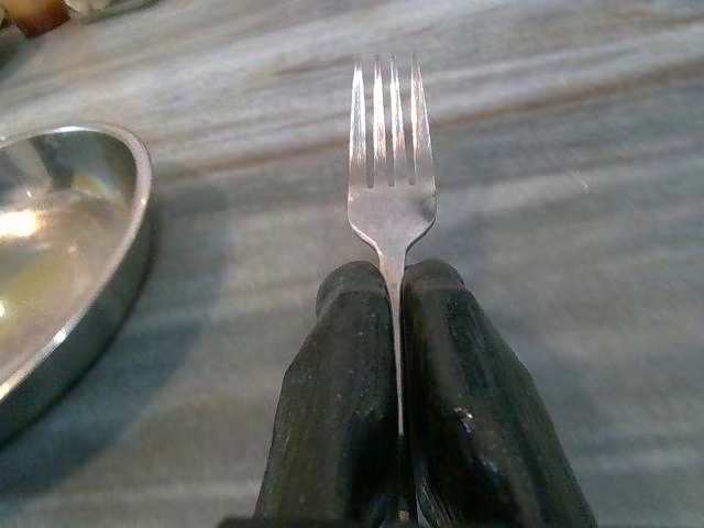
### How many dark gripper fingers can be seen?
two

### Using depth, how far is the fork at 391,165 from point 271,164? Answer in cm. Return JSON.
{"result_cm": 6.2}

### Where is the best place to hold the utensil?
by its handle, not the tines

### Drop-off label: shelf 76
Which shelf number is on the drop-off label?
shelf 76

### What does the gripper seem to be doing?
It seems to be holding or picking up a fork.

